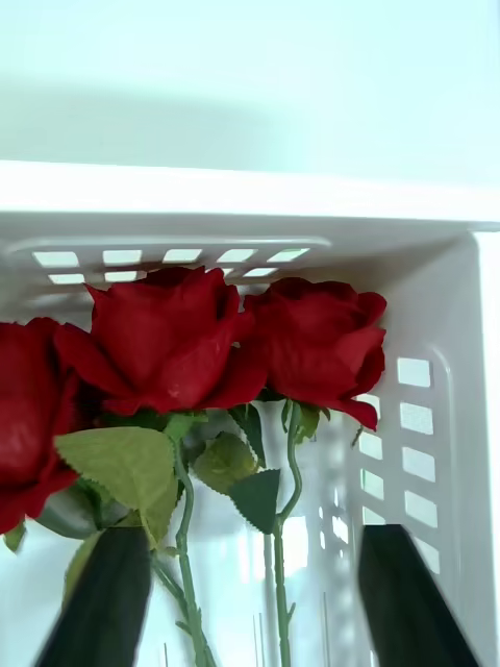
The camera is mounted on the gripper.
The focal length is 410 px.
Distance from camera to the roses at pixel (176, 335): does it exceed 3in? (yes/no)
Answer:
Yes.
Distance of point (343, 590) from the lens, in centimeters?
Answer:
27.7cm.
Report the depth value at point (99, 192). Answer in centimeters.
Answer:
12.0cm.
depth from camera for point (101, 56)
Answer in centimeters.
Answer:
22.9cm.
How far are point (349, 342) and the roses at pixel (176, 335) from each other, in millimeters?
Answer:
79mm.
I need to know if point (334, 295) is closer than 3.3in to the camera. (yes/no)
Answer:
No.
